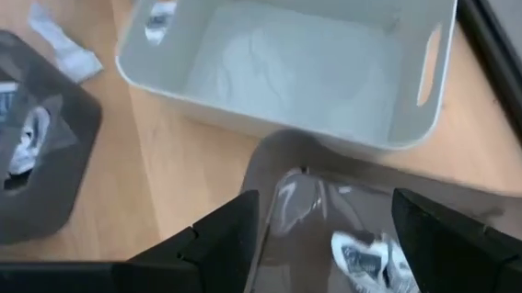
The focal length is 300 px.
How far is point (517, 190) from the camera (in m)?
0.233
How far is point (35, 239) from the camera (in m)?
0.230
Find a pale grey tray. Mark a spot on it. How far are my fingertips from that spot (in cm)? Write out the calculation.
Where the fingertips would meet: at (324, 200), depth ≈ 10.9 cm
Pale grey tray: at (304, 61), depth ≈ 26.4 cm
Ahead = object depth - fingertip depth = 26.4 - 10.9 = 15.5 cm
Right of the fingertips ≈ -0.3 cm
Down from the fingertips ≈ -9.6 cm
Distance = √(ahead² + right² + down²) = √(15.5² + (-0.3)² + (-9.6)²) = 18.2 cm
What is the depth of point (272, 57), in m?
0.265
